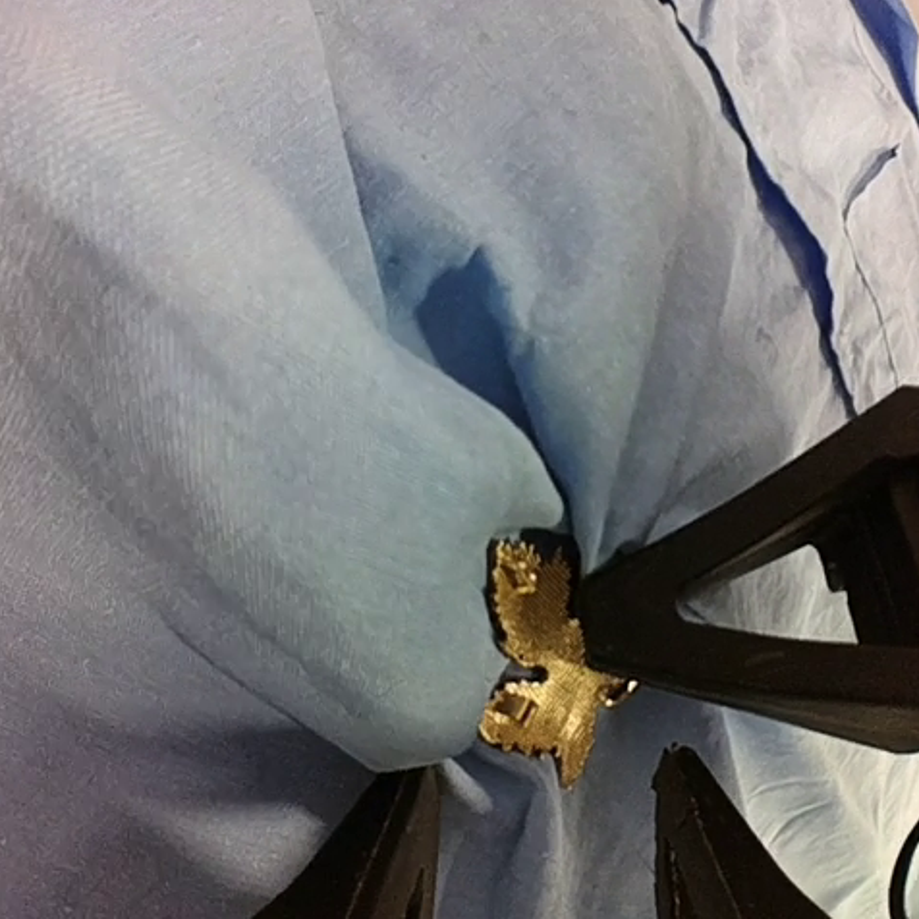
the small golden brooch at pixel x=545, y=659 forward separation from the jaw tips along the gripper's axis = 2.1 centimetres
